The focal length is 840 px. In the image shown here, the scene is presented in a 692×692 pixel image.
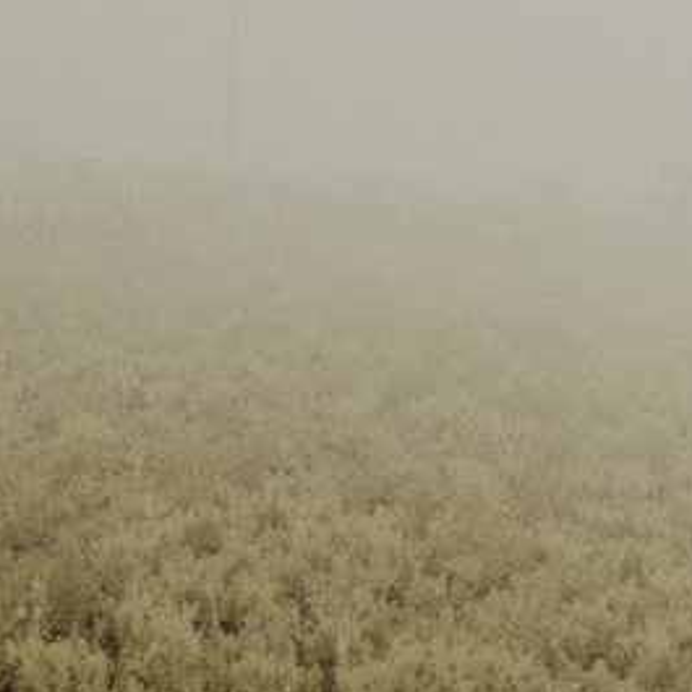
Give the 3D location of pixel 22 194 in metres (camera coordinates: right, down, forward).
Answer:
(-8.90, -4.27, 23.54)

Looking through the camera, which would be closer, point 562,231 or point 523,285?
point 523,285

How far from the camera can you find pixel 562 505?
28.9 feet

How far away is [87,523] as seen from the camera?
6.71 metres

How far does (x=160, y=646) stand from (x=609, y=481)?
17.8 ft

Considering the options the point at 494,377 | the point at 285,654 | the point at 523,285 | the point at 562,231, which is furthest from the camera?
the point at 562,231

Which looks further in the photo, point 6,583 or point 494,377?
point 494,377

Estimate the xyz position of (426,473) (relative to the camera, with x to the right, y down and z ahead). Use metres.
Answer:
(0.86, 1.29, 8.65)

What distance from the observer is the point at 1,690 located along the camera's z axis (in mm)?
5953

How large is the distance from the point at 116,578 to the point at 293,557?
4.76ft

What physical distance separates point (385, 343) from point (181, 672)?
8587 millimetres

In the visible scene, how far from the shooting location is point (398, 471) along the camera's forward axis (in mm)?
8611

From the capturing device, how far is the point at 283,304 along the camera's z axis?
54.2 feet

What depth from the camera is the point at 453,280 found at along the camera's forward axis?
19.9 meters

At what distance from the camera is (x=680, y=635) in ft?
21.6

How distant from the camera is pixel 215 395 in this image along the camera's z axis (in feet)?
35.9

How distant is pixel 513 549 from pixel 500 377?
4.42 metres

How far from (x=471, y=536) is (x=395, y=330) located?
329 inches

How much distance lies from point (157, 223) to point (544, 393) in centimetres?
1415

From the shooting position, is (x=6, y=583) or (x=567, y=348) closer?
(x=6, y=583)

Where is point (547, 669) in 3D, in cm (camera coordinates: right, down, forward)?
(152, 240, 634)

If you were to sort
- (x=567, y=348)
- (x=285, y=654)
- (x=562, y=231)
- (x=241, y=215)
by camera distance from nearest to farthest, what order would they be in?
1. (x=285, y=654)
2. (x=567, y=348)
3. (x=562, y=231)
4. (x=241, y=215)

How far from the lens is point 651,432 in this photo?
10.0 m
